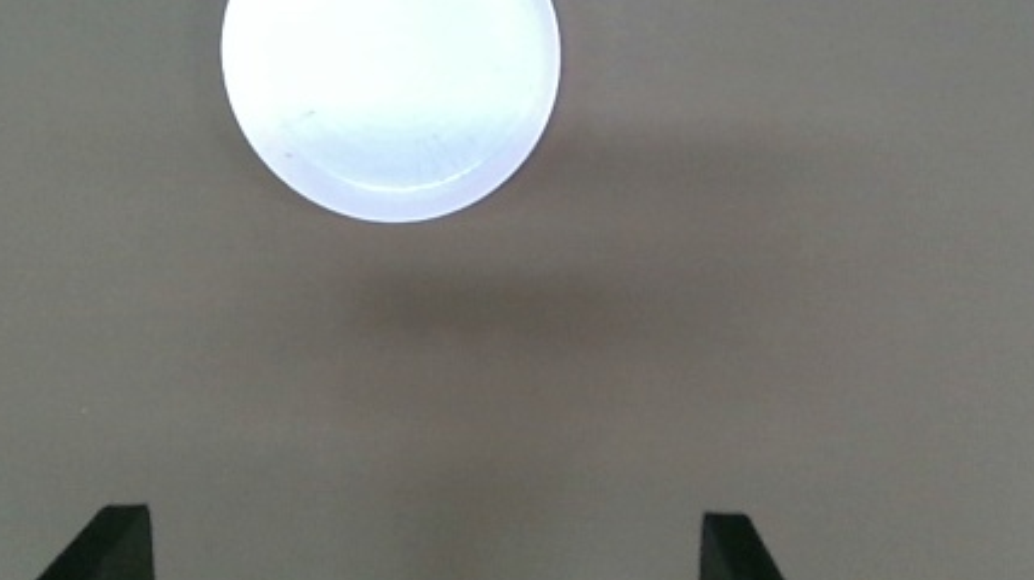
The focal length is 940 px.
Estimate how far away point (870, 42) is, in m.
0.53
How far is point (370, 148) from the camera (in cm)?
53.5
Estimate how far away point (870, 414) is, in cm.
58.5
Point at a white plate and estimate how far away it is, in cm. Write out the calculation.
Pixel: (390, 35)
Edges: (223, 53), (559, 53)
Size in the image = 559 − 223 = 336 px
Physical size ≈ 18.5 cm
Distance from the camera = focal length × physical size / size in the image = 940 × 18.5 / 336 = 51.8 cm
